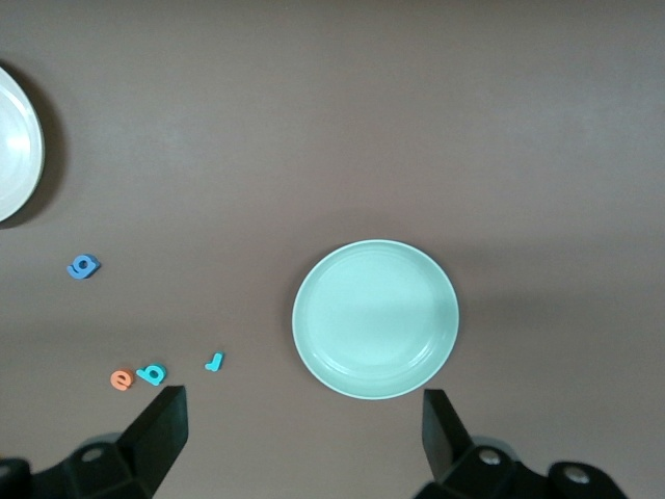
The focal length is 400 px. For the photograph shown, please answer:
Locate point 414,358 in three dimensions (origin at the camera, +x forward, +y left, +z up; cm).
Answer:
(50.2, -9.9, -13.4)

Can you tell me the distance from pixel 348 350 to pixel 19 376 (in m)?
0.425

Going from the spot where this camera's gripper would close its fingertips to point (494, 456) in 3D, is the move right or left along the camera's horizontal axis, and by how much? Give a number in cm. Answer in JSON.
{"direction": "right", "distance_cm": 5.2}

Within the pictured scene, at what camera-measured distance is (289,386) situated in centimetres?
51.6

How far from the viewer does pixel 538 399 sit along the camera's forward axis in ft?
1.705

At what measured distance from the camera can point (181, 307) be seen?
49.8 cm

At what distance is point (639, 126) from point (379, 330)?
38.9cm

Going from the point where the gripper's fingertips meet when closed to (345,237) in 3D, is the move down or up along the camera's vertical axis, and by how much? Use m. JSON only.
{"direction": "up", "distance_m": 0.076}

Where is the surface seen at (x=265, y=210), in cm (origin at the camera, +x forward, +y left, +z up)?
(48.0, 8.3, 4.8)

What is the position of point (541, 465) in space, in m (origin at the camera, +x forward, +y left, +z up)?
(0.534, -0.277, -0.287)

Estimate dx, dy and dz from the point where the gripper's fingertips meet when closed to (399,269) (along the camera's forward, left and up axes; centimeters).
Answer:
(32.4, -8.9, 3.7)

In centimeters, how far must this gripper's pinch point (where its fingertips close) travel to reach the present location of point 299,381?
36.9

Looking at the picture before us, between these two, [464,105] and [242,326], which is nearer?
[464,105]

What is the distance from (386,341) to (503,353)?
15.2cm

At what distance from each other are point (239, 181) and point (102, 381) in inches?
12.41

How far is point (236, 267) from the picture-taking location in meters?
0.491

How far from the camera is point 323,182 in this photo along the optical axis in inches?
18.69

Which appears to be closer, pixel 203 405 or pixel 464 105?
pixel 464 105

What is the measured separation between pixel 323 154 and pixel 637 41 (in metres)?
0.376

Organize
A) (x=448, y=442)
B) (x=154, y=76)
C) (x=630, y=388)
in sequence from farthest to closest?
(x=630, y=388) > (x=154, y=76) > (x=448, y=442)

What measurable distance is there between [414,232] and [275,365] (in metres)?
0.241

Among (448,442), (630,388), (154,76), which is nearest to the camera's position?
(448,442)

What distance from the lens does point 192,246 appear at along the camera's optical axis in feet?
1.596

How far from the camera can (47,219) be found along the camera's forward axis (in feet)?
1.576

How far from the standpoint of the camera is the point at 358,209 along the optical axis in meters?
0.480

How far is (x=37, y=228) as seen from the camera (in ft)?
1.581

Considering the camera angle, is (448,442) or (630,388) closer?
(448,442)
